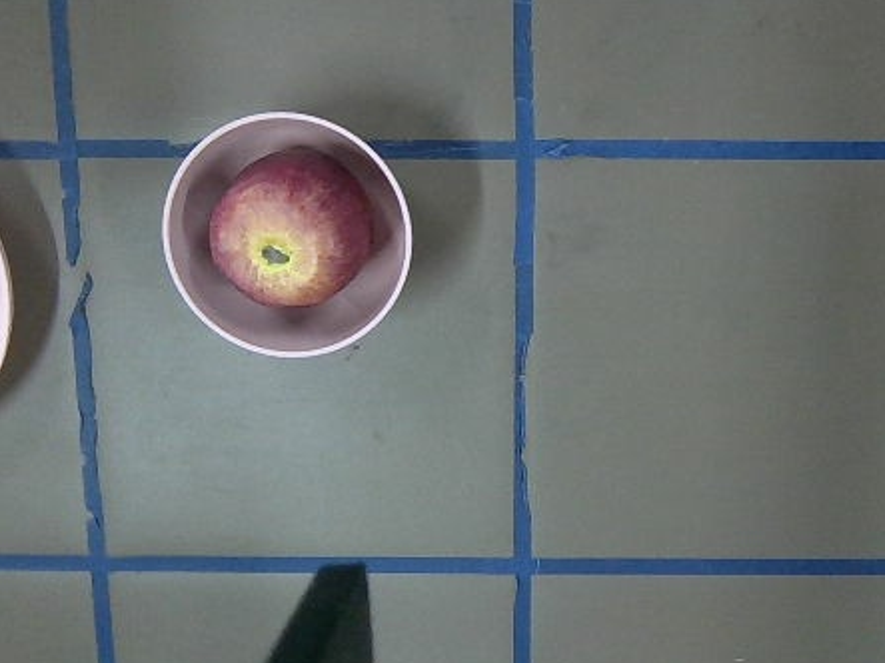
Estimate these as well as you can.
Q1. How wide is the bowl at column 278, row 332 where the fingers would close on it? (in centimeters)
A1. 12.0 cm

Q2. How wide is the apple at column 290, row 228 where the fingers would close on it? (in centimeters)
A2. 7.7 cm

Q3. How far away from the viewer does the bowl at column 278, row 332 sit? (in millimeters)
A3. 475 mm

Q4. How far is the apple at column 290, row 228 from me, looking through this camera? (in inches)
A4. 17.5 in

